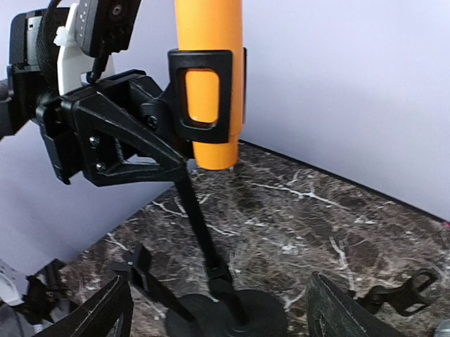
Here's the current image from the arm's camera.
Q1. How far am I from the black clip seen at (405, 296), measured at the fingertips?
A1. Looks like 20.0cm.

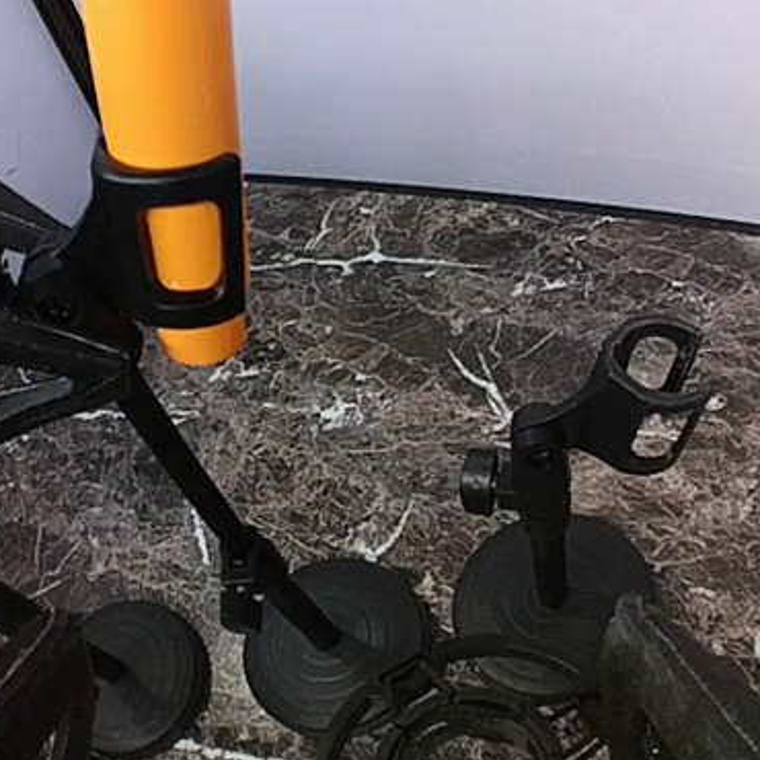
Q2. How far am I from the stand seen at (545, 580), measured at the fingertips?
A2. Looks like 26.0cm.

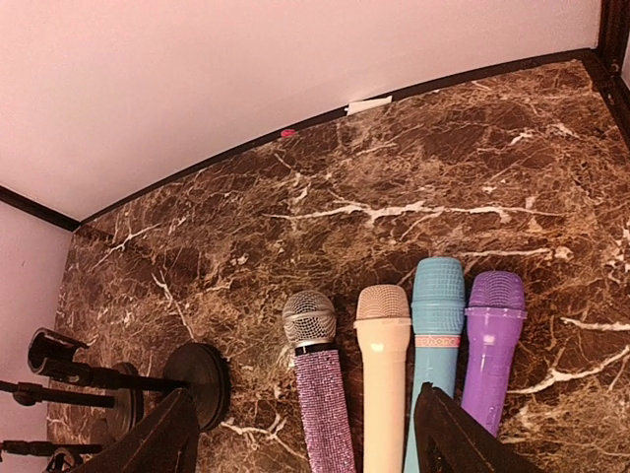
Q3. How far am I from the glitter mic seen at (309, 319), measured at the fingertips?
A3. Looks like 19.1cm.

